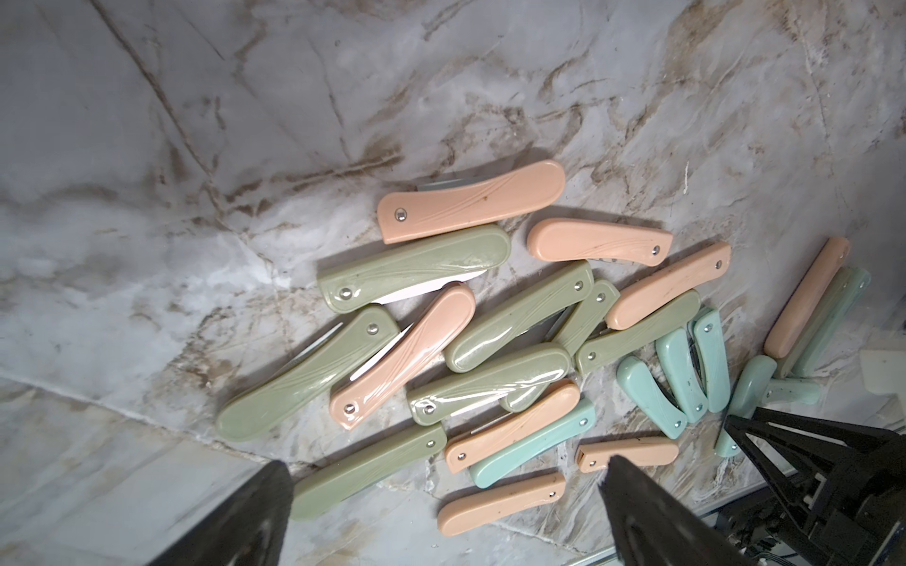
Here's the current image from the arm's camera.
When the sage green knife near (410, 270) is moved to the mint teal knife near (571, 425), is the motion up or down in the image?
Down.
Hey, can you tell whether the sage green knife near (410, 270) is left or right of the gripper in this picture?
Left.
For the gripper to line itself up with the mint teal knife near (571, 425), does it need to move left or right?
Right.
